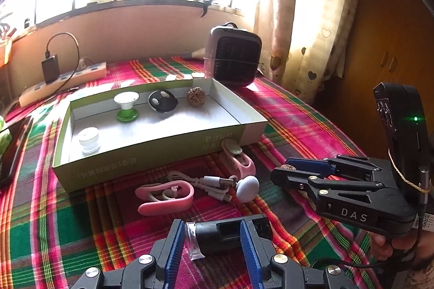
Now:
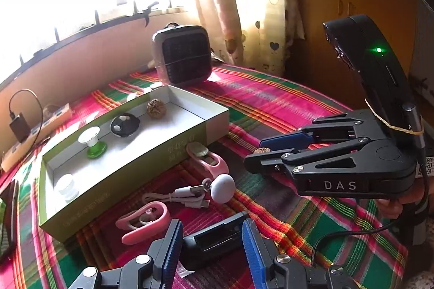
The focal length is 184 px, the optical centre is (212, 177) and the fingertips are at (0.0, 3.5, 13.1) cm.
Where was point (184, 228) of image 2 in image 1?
[203, 214]
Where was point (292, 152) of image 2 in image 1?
[318, 176]
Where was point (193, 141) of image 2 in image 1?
[230, 138]
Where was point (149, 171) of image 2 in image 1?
[182, 152]
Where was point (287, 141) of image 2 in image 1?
[311, 166]
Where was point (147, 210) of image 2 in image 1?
[173, 187]
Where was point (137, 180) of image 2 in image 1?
[167, 156]
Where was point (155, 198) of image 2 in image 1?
[182, 179]
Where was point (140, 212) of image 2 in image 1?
[165, 186]
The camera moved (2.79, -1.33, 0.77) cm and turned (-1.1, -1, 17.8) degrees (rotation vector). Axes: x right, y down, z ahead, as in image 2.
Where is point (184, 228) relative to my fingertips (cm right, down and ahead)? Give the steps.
In image 1: (203, 214)
Lens distortion: small
Corrected for the turn = (203, 214) rotated by (1.1, 1, -17.8) degrees = (217, 211)
Disparity in x = 217 − 184 = 33 px
Pixels from centre = 217 − 212 = 5 px
Depth = (focal length × move right − pixels from centre × move ahead) / disparity = (184 × 2.79 − 5 × 0.77) / 33 = (513.36 − 3.85) / 33 = 509.51 / 33 = 15.4 cm
Right of the camera ≈ -2.4 cm
Down from the camera ≈ 4.5 cm
From the fingertips = (right, down, depth) − fingertips = (-2.4, 4.5, 15.4) − (0.0, 3.5, 13.1) = (-2.4, 1.0, 2.3) cm
Between the fingers? no
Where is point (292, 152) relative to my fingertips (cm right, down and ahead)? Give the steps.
In image 1: (318, 176)
Lens distortion: too large to triangulate
Depth ≈ 13.3 cm
Right of the camera ≈ 6.3 cm
Down from the camera ≈ -2.0 cm
From the fingertips = (right, down, depth) − fingertips = (6.3, -2.0, 13.3) − (0.0, 3.5, 13.1) = (6.3, -5.5, 0.2) cm
Between the fingers? no
